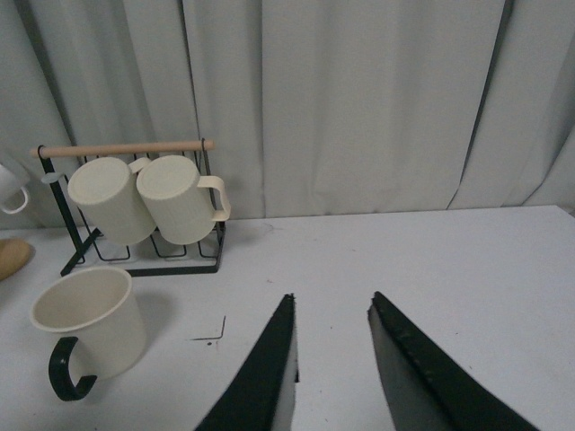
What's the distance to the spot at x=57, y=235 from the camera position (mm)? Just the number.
627
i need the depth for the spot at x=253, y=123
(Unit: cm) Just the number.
54.8
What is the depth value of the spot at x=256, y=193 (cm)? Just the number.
62.4
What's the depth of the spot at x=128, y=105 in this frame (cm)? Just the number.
52.1
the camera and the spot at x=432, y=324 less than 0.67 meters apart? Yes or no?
Yes
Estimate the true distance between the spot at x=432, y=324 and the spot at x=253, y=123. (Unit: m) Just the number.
0.376
